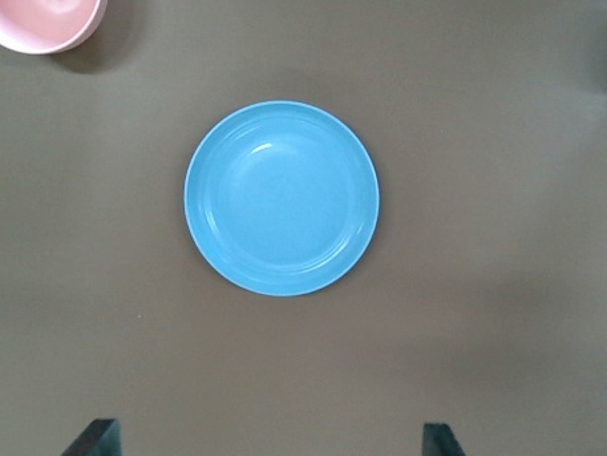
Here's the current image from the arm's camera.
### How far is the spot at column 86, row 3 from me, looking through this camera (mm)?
515 millimetres

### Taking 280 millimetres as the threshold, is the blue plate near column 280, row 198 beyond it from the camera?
yes

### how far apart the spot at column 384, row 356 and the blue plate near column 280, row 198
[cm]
21.1 centimetres

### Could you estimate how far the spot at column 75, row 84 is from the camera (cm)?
54.3 centimetres

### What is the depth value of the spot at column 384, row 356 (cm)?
57.2 centimetres

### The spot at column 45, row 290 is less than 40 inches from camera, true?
yes

